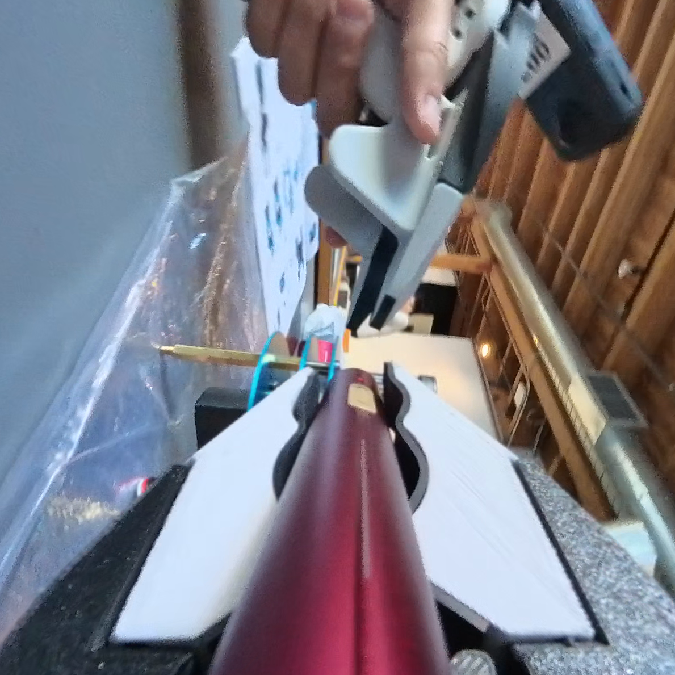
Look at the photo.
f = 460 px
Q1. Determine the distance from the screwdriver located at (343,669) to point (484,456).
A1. 5.9 centimetres

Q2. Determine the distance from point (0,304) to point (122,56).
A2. 10.0 centimetres

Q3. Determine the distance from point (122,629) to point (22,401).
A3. 8.1 centimetres

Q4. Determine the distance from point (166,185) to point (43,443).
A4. 12.1 centimetres

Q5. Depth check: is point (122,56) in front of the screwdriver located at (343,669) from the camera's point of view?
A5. No

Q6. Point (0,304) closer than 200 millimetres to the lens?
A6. Yes

